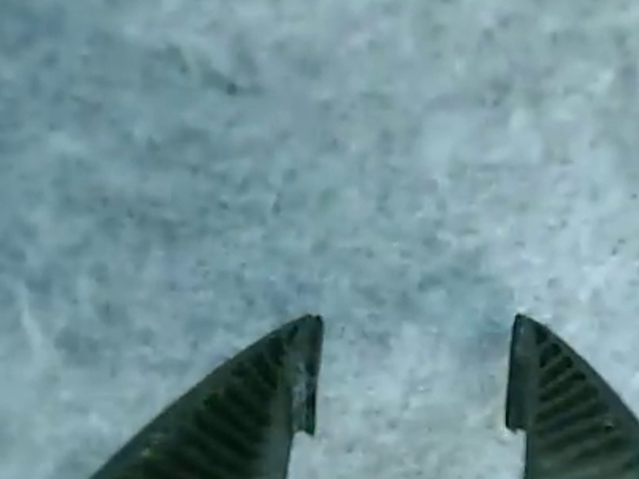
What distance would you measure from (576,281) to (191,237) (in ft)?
0.216

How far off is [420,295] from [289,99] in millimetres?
40

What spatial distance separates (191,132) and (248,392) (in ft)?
0.137

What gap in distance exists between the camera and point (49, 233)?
0.120 m

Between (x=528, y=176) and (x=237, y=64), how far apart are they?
51mm

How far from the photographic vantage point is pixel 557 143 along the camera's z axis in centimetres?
11.4

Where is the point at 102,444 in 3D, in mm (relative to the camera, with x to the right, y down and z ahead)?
(-37, 35, 130)

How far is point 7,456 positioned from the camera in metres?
0.131

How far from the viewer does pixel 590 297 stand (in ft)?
0.398

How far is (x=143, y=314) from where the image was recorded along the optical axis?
124 mm

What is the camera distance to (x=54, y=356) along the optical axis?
4.95 inches

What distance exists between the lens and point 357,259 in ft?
0.396

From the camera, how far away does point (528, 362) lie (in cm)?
11.3

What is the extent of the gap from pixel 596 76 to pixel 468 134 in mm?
23

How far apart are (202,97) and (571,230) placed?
0.213ft

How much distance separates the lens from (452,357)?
0.125 metres

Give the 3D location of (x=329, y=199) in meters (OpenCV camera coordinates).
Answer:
(0.002, -0.007, 0.118)

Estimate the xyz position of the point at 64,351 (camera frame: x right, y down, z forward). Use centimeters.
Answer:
(-4.2, 1.9, 12.6)
